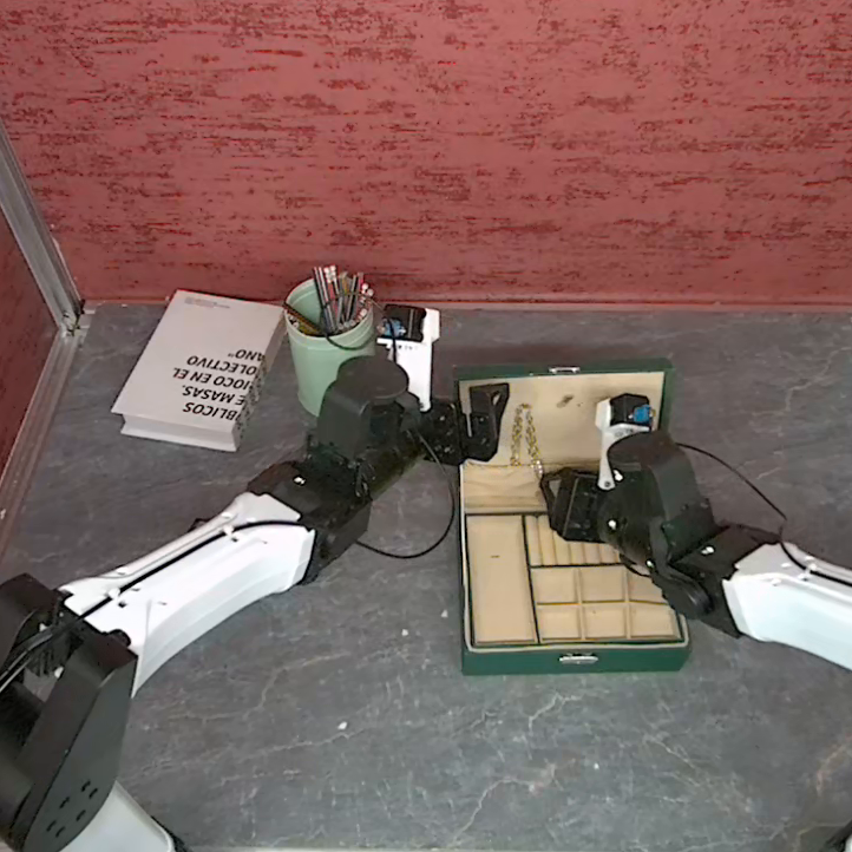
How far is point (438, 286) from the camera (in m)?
1.244
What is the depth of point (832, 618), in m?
0.562
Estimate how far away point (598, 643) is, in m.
0.870
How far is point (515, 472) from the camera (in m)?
0.957
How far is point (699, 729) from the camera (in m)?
0.864
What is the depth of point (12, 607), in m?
0.466
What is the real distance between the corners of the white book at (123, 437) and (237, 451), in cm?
15.6
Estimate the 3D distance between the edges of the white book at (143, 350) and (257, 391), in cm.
16.4
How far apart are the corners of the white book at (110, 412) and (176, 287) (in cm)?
21.0
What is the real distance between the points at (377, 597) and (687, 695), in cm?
34.4
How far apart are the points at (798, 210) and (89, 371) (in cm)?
98.0
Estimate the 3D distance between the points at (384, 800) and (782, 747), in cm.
40.0
